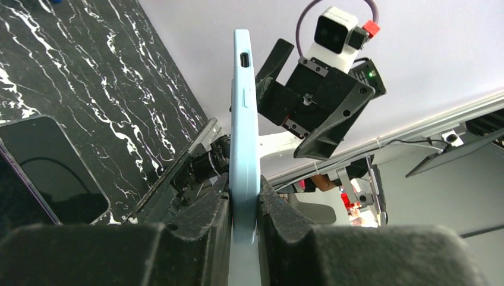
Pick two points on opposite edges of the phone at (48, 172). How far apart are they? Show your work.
Physical span ≈ 6.8 cm
Endpoints: (32, 184), (77, 154)
Span in pixels = √((77 - 32)² + (184 - 154)²) = 54 px
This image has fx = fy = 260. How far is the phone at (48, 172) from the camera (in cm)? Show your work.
Distance = focal length × physical span / span in pixels = 260 × 6.8 / 54 = 32.7 cm
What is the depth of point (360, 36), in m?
0.300
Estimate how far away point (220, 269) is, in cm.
7.6
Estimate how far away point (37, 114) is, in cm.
32.7
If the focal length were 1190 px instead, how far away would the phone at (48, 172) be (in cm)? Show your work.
Distance = focal length × physical span / span in pixels = 1190 × 6.8 / 54 = 149.9 cm
